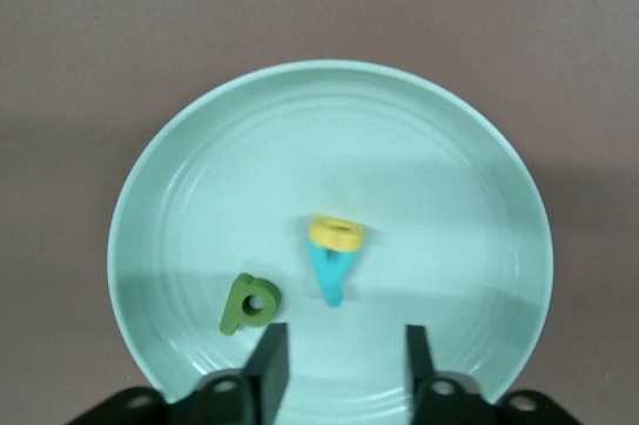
Prompt: how much do i slide the jaws over and up or down so they're lined up on the green plate at (177, 210)
Response: Jog 8.0 cm left and 4.4 cm up.

Prompt: With 8 cm more along my pointing direction, would I still be short of the green plate at (177, 210)? Answer yes or no.
Response: no

